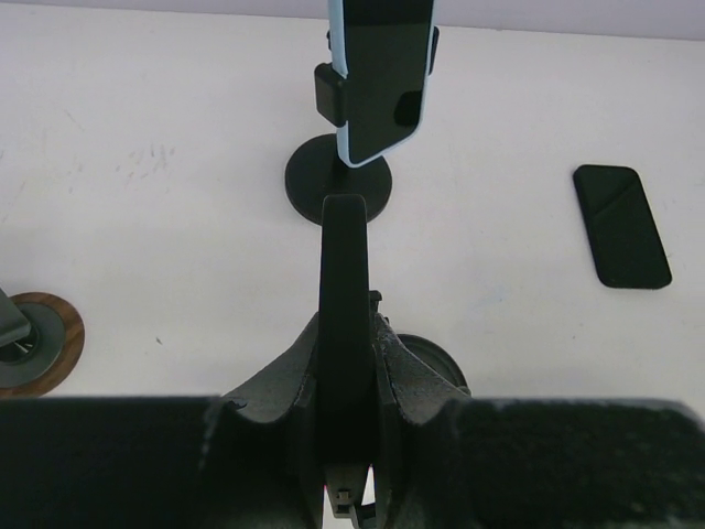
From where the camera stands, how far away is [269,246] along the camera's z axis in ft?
1.380

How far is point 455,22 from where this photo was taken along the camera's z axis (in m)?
0.583

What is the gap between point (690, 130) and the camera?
54.9 centimetres

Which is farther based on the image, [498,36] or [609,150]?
[498,36]

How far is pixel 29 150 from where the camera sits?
1.436 feet

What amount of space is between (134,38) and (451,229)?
0.442 meters

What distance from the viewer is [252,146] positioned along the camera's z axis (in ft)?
1.535

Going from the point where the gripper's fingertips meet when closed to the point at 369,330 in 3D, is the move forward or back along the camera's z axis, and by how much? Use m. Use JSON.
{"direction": "back", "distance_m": 0.052}

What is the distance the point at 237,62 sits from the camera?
1.697 feet

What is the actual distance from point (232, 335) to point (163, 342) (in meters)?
0.059

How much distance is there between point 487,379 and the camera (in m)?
0.388

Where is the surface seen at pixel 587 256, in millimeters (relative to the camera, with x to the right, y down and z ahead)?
(246, -16, 453)

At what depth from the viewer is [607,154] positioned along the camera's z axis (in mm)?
516

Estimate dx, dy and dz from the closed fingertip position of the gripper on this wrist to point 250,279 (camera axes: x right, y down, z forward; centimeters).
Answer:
(-9.6, -1.0, 25.5)

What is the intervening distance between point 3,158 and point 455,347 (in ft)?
1.590

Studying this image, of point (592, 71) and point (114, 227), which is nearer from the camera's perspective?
point (114, 227)

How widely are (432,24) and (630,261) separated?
32.9 centimetres

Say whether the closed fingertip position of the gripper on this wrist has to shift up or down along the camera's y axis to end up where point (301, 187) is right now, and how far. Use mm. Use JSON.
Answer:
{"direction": "up", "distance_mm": 101}

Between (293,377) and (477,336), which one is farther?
(477,336)

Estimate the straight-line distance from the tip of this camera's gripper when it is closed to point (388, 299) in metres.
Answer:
0.263

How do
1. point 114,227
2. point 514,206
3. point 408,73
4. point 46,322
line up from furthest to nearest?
point 514,206 > point 114,227 > point 46,322 > point 408,73

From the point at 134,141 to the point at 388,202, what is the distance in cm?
27.6

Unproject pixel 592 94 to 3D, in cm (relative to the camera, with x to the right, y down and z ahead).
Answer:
(30.9, -23.1, 55.8)

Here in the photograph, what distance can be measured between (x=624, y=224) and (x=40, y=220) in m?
0.596

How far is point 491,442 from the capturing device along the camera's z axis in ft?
0.105

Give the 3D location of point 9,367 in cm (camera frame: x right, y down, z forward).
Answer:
(-27.7, 7.7, 34.2)

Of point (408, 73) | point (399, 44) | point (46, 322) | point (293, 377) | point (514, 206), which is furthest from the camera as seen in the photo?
point (514, 206)
